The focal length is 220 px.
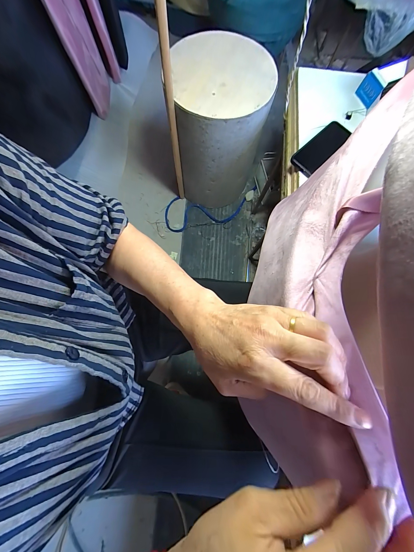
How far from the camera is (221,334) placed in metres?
0.19

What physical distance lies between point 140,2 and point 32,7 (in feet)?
1.89

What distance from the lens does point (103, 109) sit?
760 millimetres

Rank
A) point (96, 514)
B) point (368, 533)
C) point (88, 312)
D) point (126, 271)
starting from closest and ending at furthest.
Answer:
point (368, 533) < point (88, 312) < point (126, 271) < point (96, 514)

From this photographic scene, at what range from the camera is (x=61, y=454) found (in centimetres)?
17.6

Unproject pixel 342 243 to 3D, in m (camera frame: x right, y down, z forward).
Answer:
(0.136, -0.033, 0.222)

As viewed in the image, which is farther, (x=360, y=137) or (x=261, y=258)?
(x=261, y=258)

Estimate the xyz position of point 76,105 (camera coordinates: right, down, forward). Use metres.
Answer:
(-0.385, -0.505, 0.655)

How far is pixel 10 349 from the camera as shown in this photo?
125mm

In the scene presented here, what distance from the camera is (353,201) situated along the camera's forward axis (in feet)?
0.68

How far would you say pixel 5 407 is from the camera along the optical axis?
6.23 inches

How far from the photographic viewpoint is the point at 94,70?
0.66 metres

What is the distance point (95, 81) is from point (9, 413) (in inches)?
35.32

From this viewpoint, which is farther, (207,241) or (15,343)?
(207,241)

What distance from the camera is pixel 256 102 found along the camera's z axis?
530 millimetres

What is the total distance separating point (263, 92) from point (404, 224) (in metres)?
0.59

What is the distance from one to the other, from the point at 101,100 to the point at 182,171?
33.7 centimetres

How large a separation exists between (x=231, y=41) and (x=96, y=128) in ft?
1.77

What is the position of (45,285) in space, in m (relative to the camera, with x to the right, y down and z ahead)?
(-0.127, 0.008, 0.174)

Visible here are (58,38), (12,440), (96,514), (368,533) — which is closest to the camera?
(368,533)

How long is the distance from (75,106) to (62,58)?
0.11m

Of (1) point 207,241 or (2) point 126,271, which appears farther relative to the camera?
(1) point 207,241

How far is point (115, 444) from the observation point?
1.154 feet
